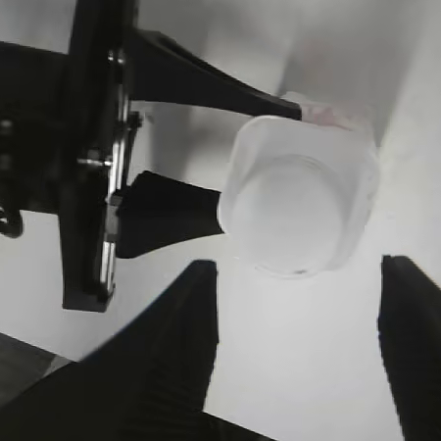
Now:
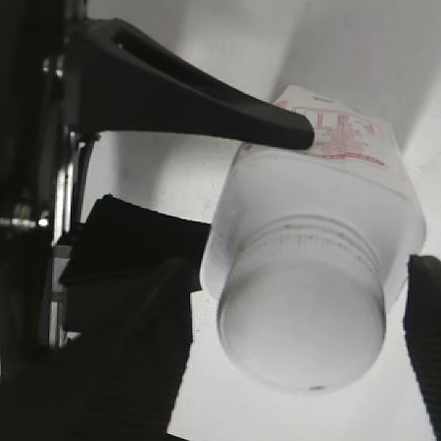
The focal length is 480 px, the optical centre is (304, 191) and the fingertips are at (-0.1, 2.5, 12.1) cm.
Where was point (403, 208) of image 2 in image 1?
[364, 153]
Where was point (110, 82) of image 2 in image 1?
[156, 64]
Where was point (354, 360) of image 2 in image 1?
[324, 246]
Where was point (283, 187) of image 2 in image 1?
[278, 138]
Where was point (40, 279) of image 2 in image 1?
[97, 223]
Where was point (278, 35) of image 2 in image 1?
[279, 52]
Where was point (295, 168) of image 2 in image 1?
[286, 125]
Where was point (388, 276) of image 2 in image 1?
[353, 204]
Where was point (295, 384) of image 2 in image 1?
[282, 268]
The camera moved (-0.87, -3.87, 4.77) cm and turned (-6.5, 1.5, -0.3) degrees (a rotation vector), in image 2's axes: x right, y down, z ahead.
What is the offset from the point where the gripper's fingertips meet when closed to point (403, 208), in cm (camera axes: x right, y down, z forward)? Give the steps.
In image 1: (364, 153)
Lens distortion: small
Without the rotation = (364, 153) rotated by (6.5, -1.5, 0.3) degrees = (352, 98)
Parallax in y = 98 - 208 = -110 px
Pixels from centre = 98 - 191 = -93 px
Depth = (focal length * move down - pixels from centre * move ahead) / parallax = (480 * (-3.87) - (-93) * 4.77) / (-110) = (-1857.6 - (-443.61)) / (-110) = -1413.99 / (-110) = 12.9 cm
Right of the camera = (x - centre x) * depth / focal length = (403 - 304) * 12.9 / 480 = 2.7 cm
Down from the camera = (y - centre y) * depth / focal length = (208 - 191) * 12.9 / 480 = 0.5 cm
Offset = (right, down, depth) - fingertips = (2.7, 0.5, 12.9) - (-0.1, 2.5, 12.1) = (2.8, -2.0, 0.8) cm
Between the fingers? no
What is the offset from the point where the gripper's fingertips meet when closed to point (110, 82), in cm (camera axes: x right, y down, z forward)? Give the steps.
In image 1: (156, 64)
Lens distortion: small
Without the rotation = (156, 64) rotated by (6.5, -1.5, 0.3) degrees = (137, 1)
Parallax in y = 1 - 82 = -81 px
Pixels from centre = 1 - 191 = -190 px
Depth = (focal length * move down - pixels from centre * move ahead) / parallax = (480 * (-3.87) - (-190) * 4.77) / (-81) = (-1857.6 - (-906.3)) / (-81) = -951.3 / (-81) = 11.7 cm
Right of the camera = (x - centre x) * depth / focal length = (110 - 304) * 11.7 / 480 = -4.7 cm
Down from the camera = (y - centre y) * depth / focal length = (82 - 191) * 11.7 / 480 = -2.7 cm
Offset = (right, down, depth) - fingertips = (-4.7, -2.7, 11.7) - (-0.1, 2.5, 12.1) = (-4.6, -5.2, -0.4) cm
Between the fingers? no
